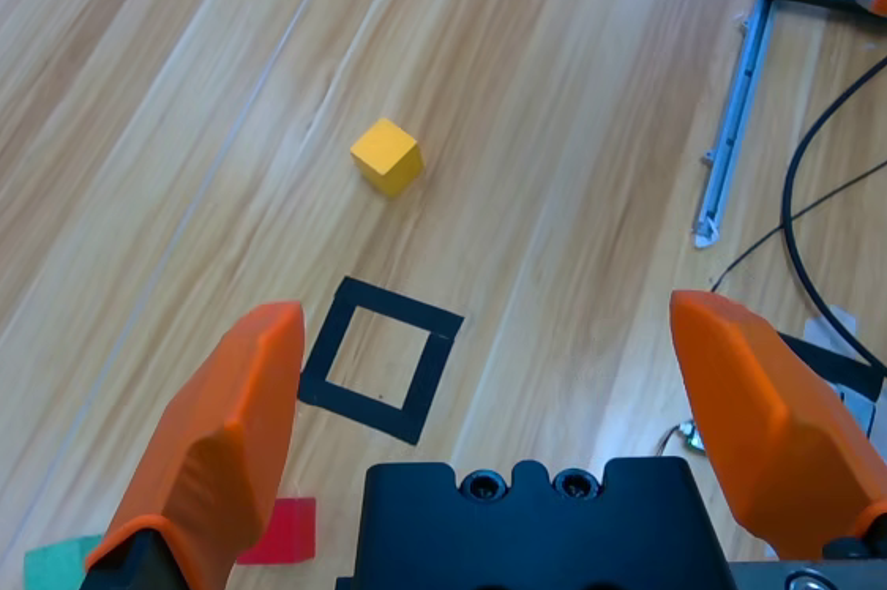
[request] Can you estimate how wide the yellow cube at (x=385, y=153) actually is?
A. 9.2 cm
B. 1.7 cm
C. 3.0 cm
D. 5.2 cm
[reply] D
